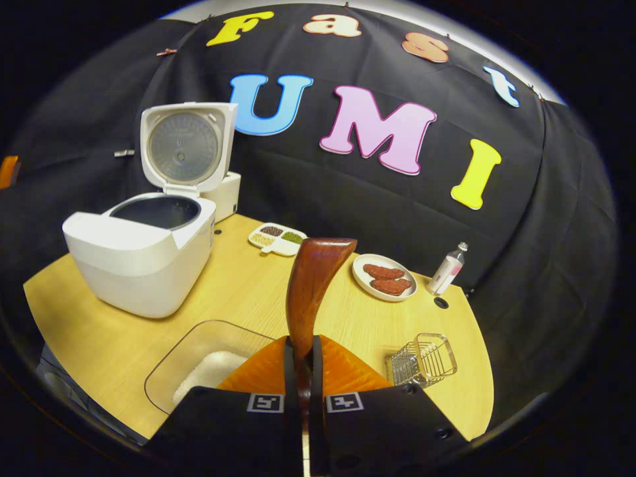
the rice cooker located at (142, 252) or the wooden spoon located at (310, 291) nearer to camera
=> The wooden spoon
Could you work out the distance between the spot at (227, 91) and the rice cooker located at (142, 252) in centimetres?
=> 79cm
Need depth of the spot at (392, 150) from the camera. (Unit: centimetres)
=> 64cm
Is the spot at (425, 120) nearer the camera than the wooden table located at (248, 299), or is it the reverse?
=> The wooden table located at (248, 299)
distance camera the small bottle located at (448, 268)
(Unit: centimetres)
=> 52cm
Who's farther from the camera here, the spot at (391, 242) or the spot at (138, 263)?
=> The spot at (391, 242)
